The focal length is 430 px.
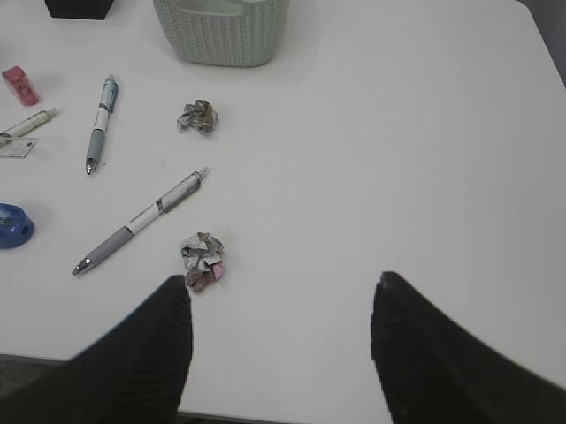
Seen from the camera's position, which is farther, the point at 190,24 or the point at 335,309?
the point at 190,24

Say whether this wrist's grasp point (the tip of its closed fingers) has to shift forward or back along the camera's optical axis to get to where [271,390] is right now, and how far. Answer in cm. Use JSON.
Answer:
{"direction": "forward", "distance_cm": 19.2}

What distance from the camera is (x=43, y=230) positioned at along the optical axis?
0.387 meters

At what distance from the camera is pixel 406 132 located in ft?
1.548

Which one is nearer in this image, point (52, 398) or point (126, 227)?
point (52, 398)

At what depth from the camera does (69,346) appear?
327mm

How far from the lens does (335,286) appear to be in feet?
1.188

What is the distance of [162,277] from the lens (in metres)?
0.362

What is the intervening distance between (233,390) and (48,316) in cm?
15.6

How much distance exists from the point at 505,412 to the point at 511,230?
38.3 centimetres

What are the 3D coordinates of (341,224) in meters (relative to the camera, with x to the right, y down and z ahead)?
(0.053, 0.028, 0.399)

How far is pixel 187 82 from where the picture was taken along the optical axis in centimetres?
51.4

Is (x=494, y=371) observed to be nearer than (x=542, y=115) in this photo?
Yes

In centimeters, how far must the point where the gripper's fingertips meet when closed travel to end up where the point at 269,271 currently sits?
25.1

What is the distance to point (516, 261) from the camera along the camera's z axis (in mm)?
381

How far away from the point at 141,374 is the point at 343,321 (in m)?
0.286

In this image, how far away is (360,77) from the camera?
20.77 inches

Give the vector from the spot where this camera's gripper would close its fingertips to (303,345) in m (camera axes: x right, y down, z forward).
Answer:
(0.016, 0.090, 0.211)

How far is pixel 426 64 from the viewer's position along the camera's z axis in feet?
1.788

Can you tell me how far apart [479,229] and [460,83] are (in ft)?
0.686

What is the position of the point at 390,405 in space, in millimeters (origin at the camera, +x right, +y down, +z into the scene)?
(25, 50, 104)

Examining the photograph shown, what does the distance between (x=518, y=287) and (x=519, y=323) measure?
0.032 metres

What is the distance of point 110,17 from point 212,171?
316 mm

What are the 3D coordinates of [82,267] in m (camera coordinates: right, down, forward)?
(-0.165, 0.059, 0.357)

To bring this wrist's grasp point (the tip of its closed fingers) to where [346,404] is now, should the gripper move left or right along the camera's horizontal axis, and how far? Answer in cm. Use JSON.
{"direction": "right", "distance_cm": 4.5}

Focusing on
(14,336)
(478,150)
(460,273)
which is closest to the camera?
(14,336)

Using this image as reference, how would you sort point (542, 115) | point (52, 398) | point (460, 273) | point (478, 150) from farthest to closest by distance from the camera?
point (542, 115) > point (478, 150) > point (460, 273) > point (52, 398)
